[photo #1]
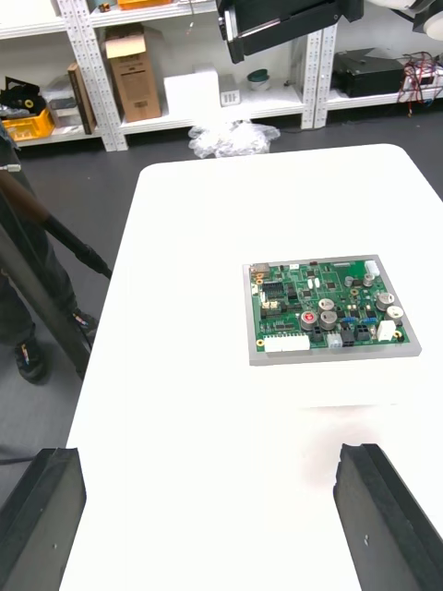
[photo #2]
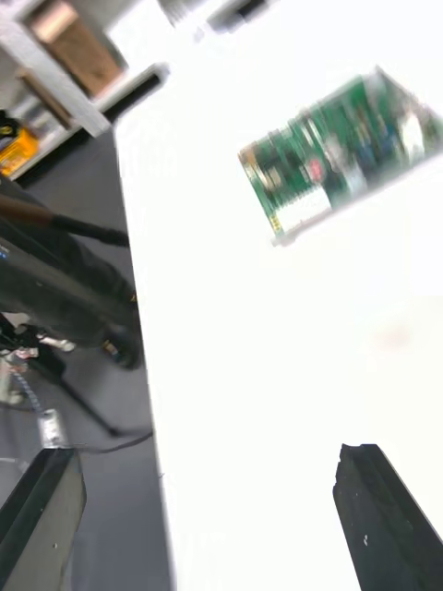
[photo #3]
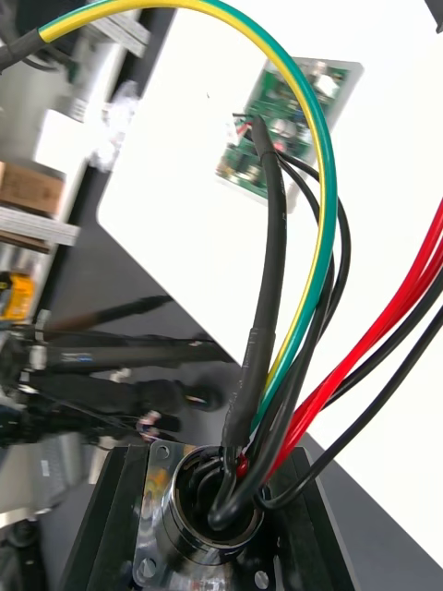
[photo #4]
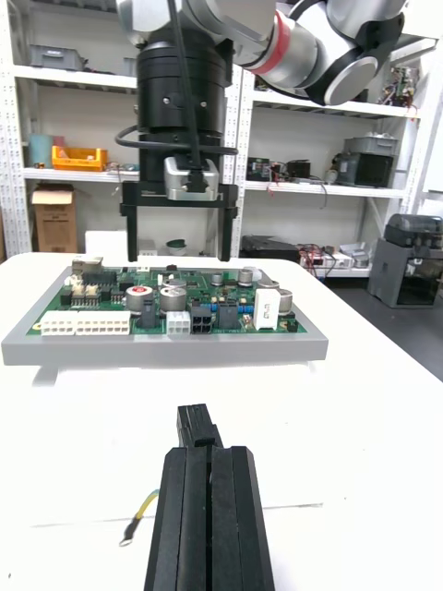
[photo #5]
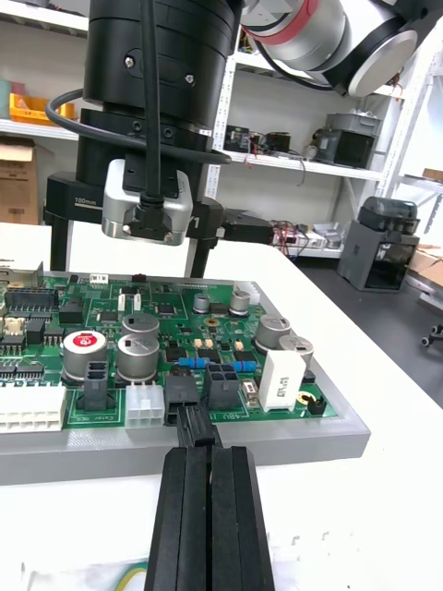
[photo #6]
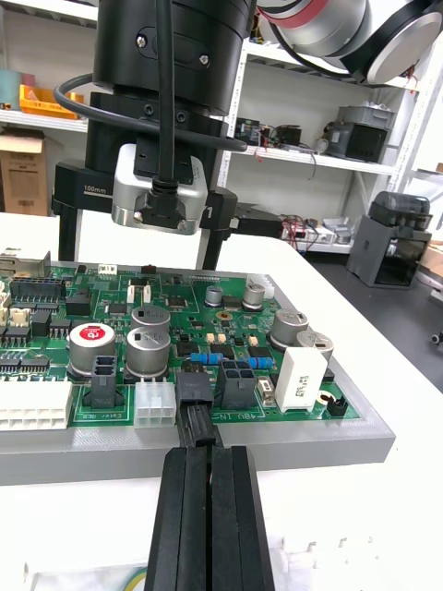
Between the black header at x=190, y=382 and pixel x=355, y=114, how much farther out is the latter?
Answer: about 2.43 m
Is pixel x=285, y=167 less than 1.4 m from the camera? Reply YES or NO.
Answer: NO
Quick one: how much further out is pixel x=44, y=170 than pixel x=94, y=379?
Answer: about 2.15 m
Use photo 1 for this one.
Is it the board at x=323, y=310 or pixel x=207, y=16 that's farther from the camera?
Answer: pixel x=207, y=16
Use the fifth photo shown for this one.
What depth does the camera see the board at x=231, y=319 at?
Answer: about 0.23 m
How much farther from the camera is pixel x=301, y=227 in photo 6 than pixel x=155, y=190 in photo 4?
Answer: 2.51 m
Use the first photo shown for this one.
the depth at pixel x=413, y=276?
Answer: about 0.69 m
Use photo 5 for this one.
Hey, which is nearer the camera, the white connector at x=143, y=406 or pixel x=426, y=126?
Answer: the white connector at x=143, y=406
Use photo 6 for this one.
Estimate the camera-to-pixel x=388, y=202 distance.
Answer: about 2.54 m
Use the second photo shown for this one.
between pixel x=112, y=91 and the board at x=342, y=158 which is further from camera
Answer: pixel x=112, y=91
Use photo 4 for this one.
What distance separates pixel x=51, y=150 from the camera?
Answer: about 2.45 m
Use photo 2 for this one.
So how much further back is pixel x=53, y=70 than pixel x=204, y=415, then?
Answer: about 1.57 m
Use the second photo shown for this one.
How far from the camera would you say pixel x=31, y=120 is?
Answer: about 2.37 m
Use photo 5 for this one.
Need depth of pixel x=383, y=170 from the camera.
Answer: about 2.81 m
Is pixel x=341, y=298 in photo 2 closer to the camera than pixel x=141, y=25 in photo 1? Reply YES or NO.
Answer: YES
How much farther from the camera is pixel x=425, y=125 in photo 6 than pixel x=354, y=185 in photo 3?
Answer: 2.09 m
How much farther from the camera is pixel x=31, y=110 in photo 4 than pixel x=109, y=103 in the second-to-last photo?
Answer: 2.27 m
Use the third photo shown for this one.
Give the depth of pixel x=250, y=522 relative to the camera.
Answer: about 0.09 m
